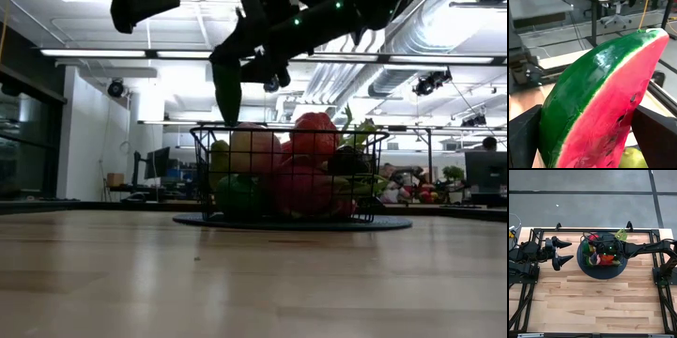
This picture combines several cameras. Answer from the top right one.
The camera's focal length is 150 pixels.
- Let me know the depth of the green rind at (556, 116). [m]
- 0.073m
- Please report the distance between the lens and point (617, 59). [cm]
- 7.1cm
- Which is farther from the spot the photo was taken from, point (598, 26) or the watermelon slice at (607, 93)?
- point (598, 26)
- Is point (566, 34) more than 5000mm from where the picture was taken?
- no
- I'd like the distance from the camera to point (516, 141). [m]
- 0.063m
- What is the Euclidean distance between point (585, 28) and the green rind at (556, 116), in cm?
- 362.1cm
